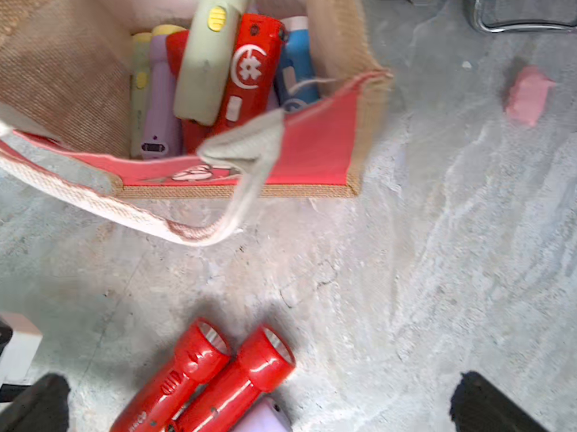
Quick sanity check: is the small pink scrap closer than 600 mm to the end effector tips? Answer in JSON.
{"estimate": true}

